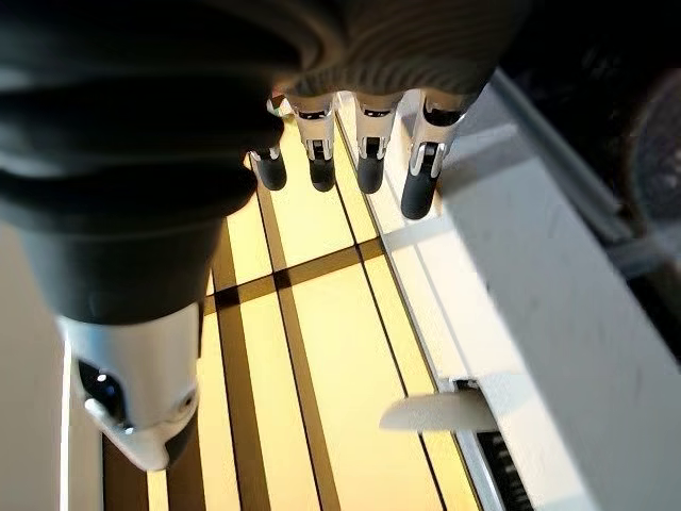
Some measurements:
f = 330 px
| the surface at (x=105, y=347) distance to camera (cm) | 6.6 |
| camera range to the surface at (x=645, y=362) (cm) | 8.6 |
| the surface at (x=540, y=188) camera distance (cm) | 10.6 |
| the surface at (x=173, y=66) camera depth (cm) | 4.8 |
